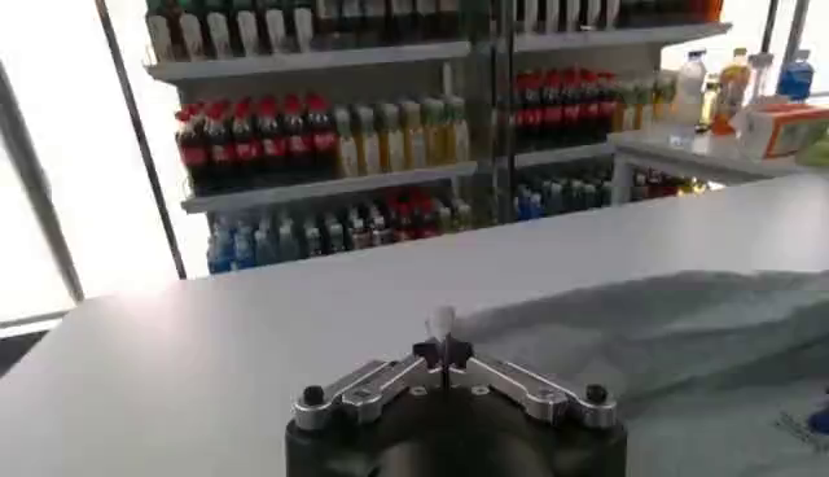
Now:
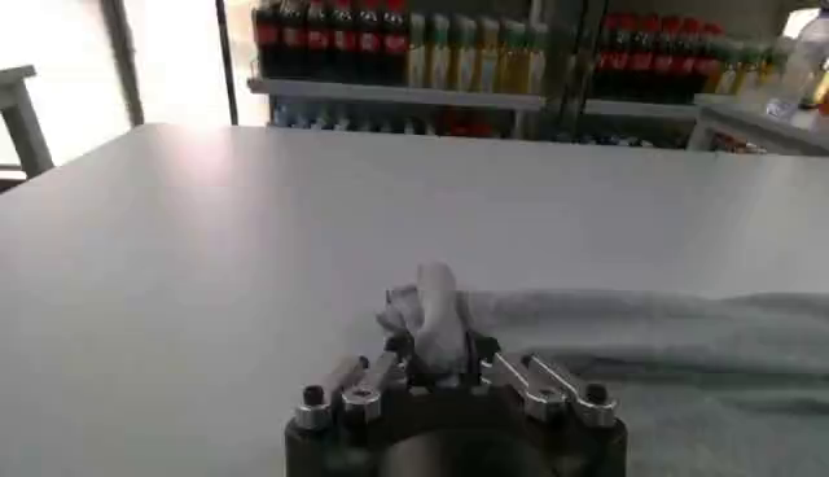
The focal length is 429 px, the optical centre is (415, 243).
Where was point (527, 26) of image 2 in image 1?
[445, 101]
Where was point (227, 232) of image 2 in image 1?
[203, 435]
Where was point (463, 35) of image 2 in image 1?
[387, 121]
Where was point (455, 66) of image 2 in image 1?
[386, 150]
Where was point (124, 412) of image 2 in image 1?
out of view
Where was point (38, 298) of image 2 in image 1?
out of view
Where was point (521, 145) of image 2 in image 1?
[474, 235]
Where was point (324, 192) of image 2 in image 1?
[296, 348]
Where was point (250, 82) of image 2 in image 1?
[184, 203]
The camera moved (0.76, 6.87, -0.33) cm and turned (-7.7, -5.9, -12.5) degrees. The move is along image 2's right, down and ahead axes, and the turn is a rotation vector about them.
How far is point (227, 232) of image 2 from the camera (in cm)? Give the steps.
Same point in image 1: (203, 435)
Lens distortion: small
Without the rotation = (203, 435) rotated by (7.7, 5.9, 12.5) degrees = (236, 322)
Parallax in y = 322 - 232 = 90 px
Pixels from centre = 322 - 243 = 79 px
Depth = (focal length · move down - pixels from centre · move ahead) / parallax = (429 · 6.87 - 79 · (-0.33)) / 90 = (2947.23 - (-26.07)) / 90 = 2973.3 / 90 = 33.0 cm
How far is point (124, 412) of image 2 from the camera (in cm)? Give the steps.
Same point in image 1: out of view, so can't triangulate
Depth ≈ 18.3 cm
